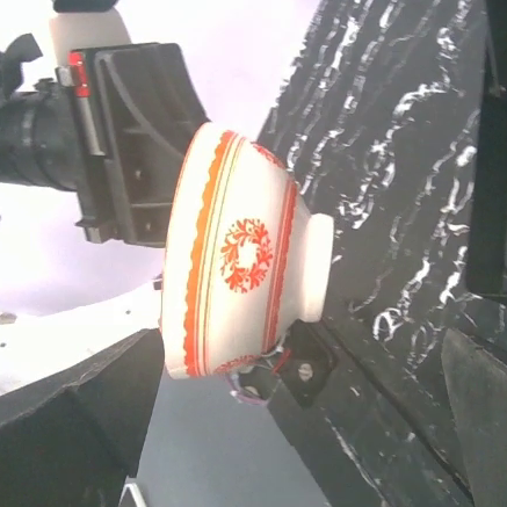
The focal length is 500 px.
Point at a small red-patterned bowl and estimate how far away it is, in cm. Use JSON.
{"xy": [248, 245], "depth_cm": 18.4}
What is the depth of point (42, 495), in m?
0.081
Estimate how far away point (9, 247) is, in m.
0.697
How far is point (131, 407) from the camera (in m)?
0.121
